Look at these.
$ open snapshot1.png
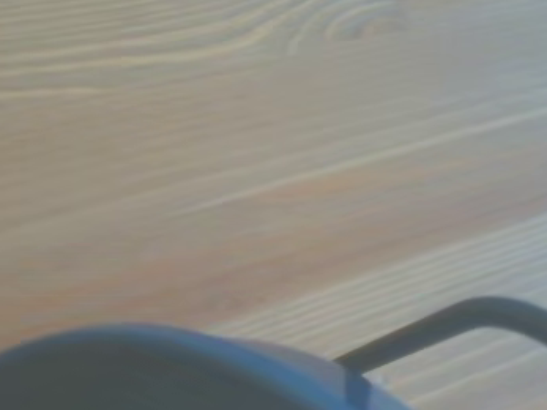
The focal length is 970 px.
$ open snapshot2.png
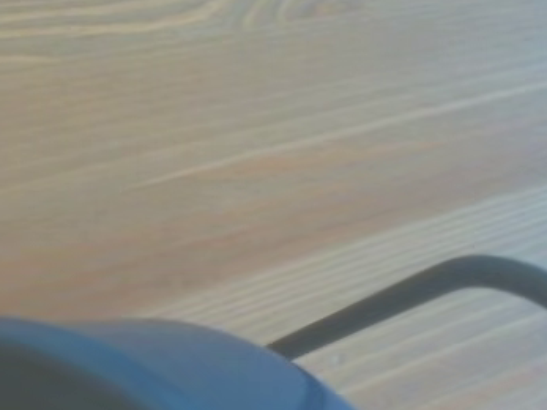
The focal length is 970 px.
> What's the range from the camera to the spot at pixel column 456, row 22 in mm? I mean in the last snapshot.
Somewhere near 373 millimetres.
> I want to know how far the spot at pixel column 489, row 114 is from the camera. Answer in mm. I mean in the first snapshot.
It's roughly 356 millimetres from the lens.
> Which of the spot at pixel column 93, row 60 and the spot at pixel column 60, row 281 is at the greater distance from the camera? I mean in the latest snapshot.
The spot at pixel column 93, row 60 is further.
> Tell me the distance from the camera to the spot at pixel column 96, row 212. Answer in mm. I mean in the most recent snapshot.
I'd estimate 273 millimetres.
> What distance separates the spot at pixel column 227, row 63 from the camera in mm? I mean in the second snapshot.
Somewhere near 320 millimetres.
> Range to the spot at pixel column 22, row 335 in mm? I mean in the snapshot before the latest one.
Roughly 259 millimetres.
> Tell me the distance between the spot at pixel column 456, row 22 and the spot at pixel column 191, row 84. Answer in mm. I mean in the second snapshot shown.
It's about 118 millimetres.
